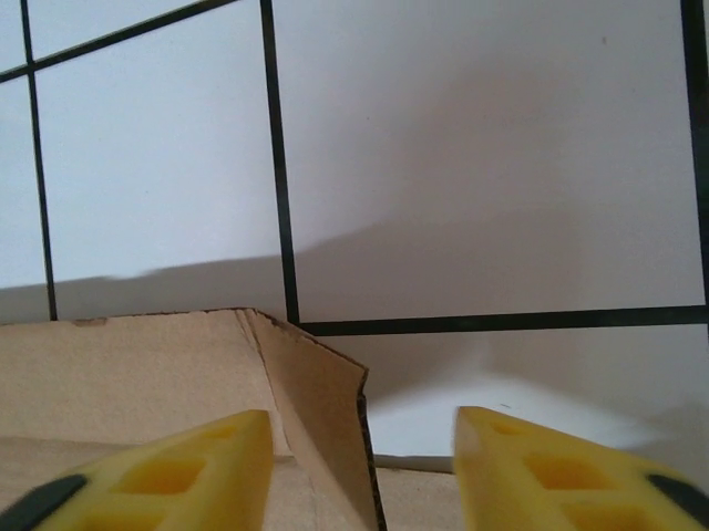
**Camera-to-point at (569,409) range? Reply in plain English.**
About 10.1 centimeters from the camera.

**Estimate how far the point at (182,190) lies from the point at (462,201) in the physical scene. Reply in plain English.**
8.7 centimeters or so.

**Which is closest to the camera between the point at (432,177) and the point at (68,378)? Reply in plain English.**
That's the point at (432,177).

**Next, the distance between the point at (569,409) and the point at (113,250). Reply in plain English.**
14.7 centimeters or so.

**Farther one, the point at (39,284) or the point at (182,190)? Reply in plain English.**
The point at (39,284), by depth.

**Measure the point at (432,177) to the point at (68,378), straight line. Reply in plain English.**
roughly 14.8 centimeters

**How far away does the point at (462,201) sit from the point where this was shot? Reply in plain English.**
Roughly 10.8 centimeters.

